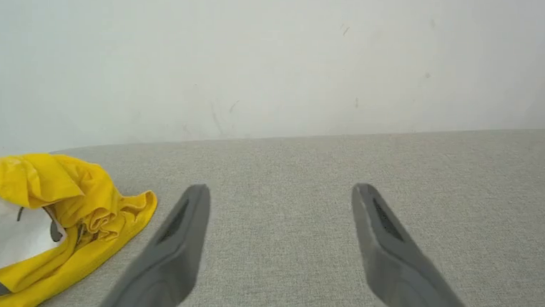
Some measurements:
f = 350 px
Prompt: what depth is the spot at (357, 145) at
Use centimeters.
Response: About 45.7 centimeters.

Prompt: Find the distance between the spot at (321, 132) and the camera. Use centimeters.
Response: About 65.7 centimeters.

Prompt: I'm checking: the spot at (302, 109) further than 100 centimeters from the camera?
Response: No.

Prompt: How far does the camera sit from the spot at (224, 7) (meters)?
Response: About 0.546 meters.

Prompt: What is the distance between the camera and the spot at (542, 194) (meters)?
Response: About 0.341 meters.

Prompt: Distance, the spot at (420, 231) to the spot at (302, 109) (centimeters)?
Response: About 37.1 centimeters.

